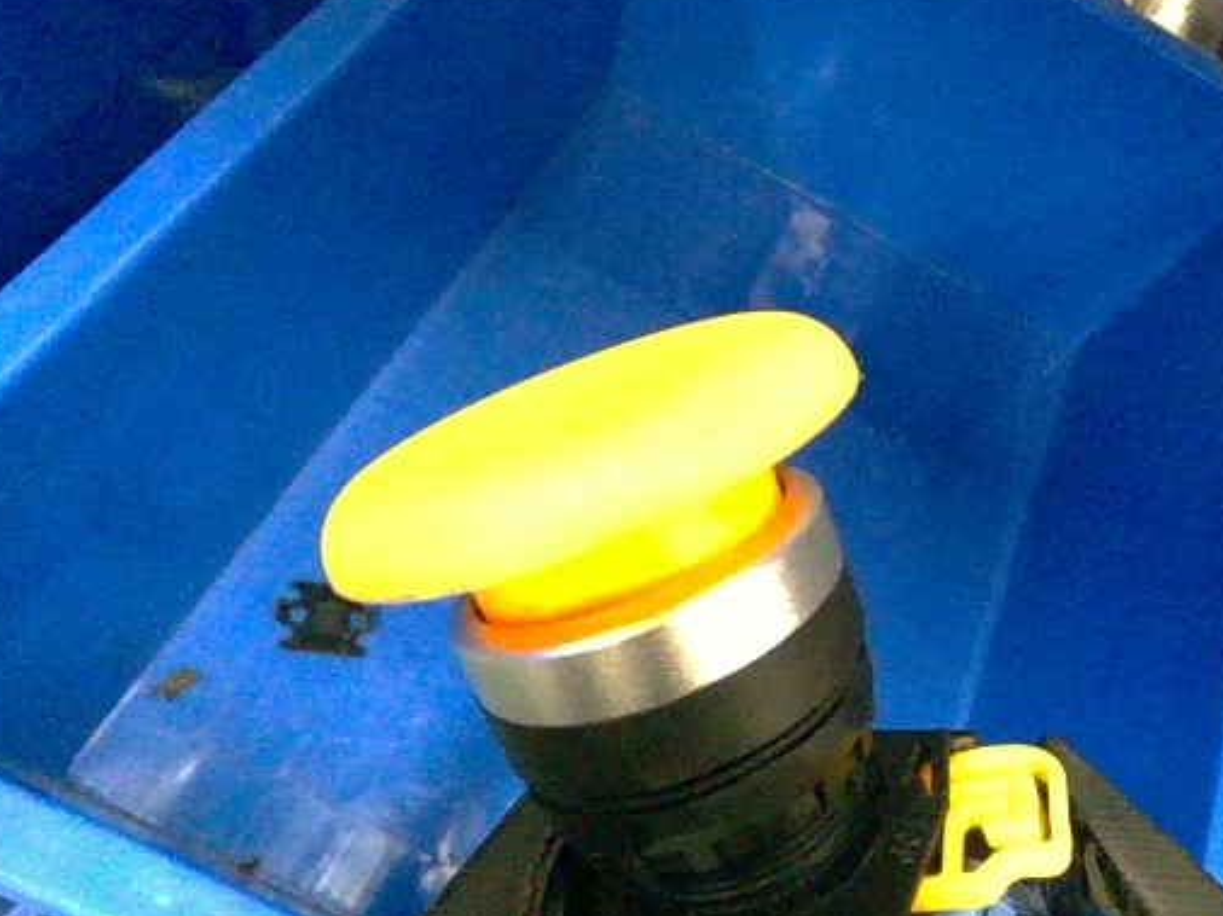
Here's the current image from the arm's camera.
**How far does the yellow button located at (617, 470) extend at its longest? Measure in centimetres.**
4.1 cm

**please estimate depth for the large deep blue plastic box located at (1045, 433)
Measure in centimetres.**
53.4 cm

